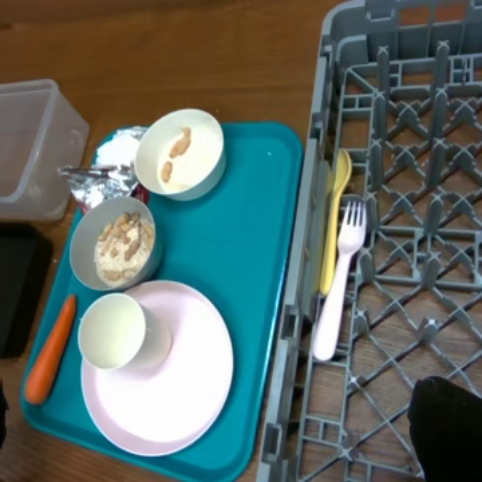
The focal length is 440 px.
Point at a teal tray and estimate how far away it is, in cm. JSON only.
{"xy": [226, 229], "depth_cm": 52.2}
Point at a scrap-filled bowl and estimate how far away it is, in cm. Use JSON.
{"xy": [117, 243], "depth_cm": 56.0}
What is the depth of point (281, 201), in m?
0.508
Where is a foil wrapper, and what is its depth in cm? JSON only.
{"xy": [101, 185], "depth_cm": 56.7}
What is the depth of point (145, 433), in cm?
47.0
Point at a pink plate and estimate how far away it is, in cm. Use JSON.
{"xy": [154, 409], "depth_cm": 47.6}
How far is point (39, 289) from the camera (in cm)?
59.4
